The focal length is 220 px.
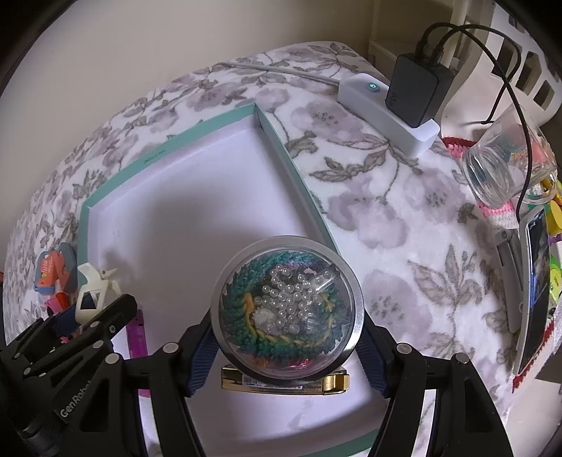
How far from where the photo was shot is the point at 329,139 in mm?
187

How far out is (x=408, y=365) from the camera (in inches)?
2.39

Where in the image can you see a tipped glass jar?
(506, 165)

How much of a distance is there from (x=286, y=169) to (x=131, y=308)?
0.546 ft

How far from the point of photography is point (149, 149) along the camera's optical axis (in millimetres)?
213

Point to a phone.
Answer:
[534,288]

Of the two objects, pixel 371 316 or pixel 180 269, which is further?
pixel 180 269

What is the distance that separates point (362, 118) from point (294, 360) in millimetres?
231

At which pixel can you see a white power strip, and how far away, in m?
[386, 112], 0.162 m

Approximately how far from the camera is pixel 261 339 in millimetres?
87

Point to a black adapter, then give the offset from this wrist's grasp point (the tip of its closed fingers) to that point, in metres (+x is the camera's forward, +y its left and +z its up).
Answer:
[416, 93], offset (-0.010, -0.107, 0.163)

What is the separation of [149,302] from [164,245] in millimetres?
52

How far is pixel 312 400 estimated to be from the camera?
0.411ft

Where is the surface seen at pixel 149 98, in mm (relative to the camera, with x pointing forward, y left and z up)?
(256, 236, 260)

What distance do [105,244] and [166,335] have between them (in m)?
0.130

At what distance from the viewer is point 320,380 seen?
0.366 ft

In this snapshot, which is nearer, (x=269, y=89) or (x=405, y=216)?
(x=405, y=216)

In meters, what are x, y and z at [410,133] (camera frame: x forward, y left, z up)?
(0.154, -0.116, 0.105)

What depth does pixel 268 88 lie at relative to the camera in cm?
22.0

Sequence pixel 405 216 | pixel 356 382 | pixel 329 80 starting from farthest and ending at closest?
pixel 329 80
pixel 405 216
pixel 356 382

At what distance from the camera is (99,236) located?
0.183 meters
